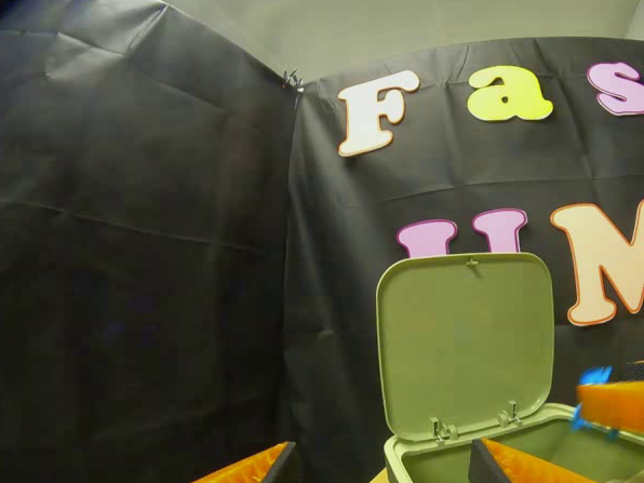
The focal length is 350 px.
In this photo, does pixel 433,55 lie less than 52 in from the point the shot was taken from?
Yes
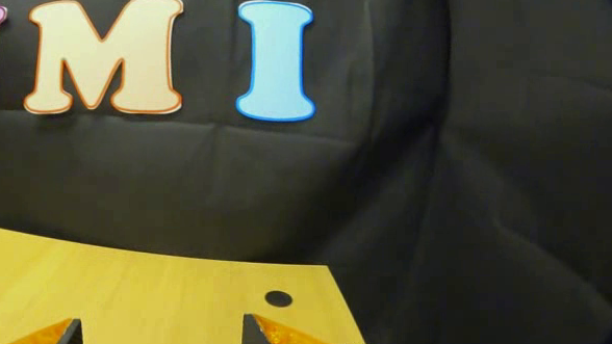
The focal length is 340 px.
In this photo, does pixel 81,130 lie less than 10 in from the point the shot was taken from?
No
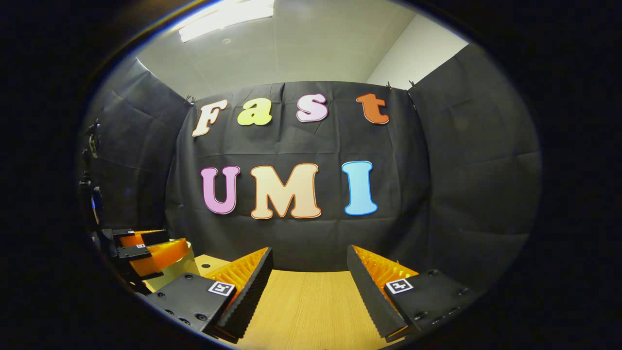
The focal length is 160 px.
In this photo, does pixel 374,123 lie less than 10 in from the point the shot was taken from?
No
